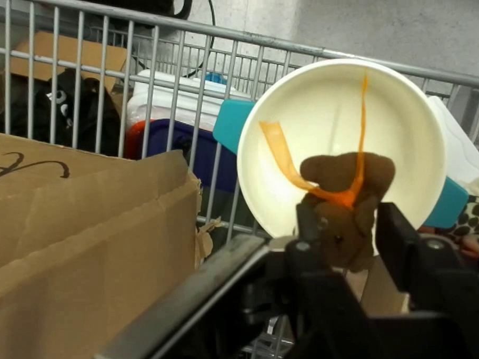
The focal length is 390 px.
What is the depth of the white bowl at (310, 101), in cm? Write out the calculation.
Actual size ≈ 12.2 cm
Edges: (237, 153), (443, 139)
Size in pixels = √((443 - 237)² + (153 - 139)²) = 206 px
Distance from the camera = focal length · actual size / size in pixels = 390 · 12.2 / 206 = 23.1 cm
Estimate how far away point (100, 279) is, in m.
0.21
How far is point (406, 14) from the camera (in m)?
0.92
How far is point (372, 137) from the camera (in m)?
0.26
